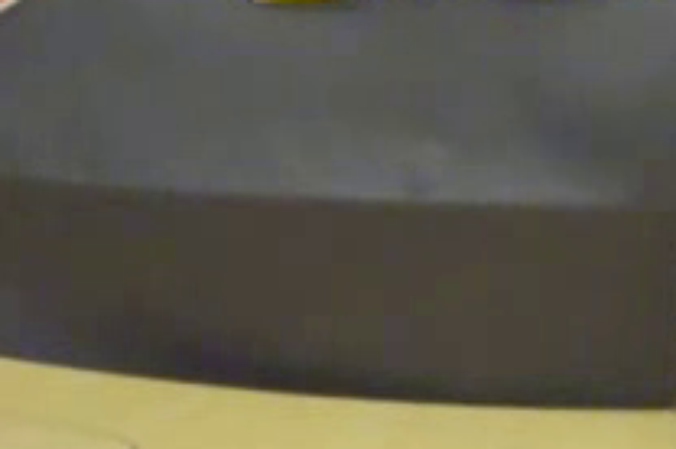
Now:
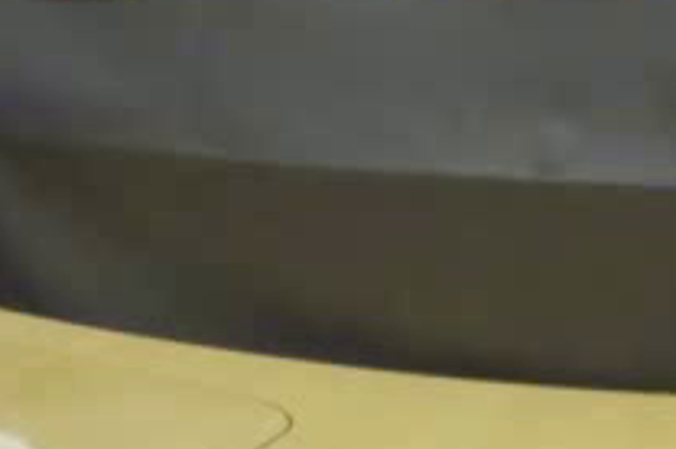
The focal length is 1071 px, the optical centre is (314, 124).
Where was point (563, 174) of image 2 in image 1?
[432, 193]
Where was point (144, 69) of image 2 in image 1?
[17, 96]
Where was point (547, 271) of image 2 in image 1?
[420, 289]
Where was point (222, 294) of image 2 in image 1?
[102, 318]
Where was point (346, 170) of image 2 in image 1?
[217, 193]
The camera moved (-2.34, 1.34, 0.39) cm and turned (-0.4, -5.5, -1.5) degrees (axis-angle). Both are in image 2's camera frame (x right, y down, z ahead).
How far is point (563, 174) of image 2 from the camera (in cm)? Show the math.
Same point in image 1: (432, 193)
Lens distortion: too large to triangulate
Depth ~ 77.7 cm
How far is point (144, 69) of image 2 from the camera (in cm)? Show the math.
Same point in image 1: (17, 96)
Lens distortion: too large to triangulate
Depth ~ 98.2 cm
